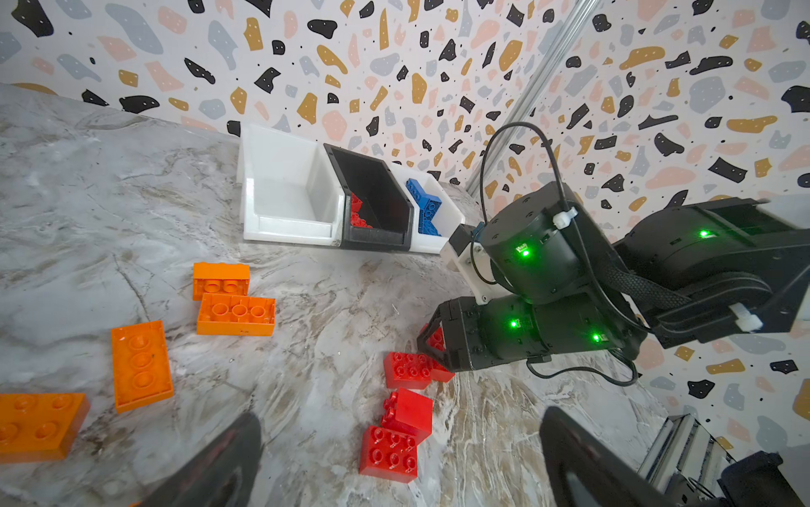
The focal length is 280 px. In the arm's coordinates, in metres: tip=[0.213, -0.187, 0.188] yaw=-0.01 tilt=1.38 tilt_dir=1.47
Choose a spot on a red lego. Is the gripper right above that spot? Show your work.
Red lego: at (389, 460)
Spot straight below the gripper: below the picture
Error right in the picture ~ 0.069 m
Error up in the picture ~ 0.052 m
Picture right, in the arm's axes = (cos(yaw), sin(yaw)) = (cos(-0.01), sin(-0.01)) = (1.000, -0.010)
Picture up, in the arm's axes = (-sin(yaw), cos(yaw)) = (0.010, 1.000)
Move = error right * picture right + error up * picture up = 0.069 * (1.000, -0.010) + 0.052 * (0.010, 1.000) = (0.070, 0.051) m
Target = tip + move = (0.213, -0.187) + (0.070, 0.051) = (0.283, -0.136) m
Length of the move = sqrt(0.070**2 + 0.051**2) = 0.087 m
Lined up (within 0.02 m)? 0.087 >= 0.02, so no
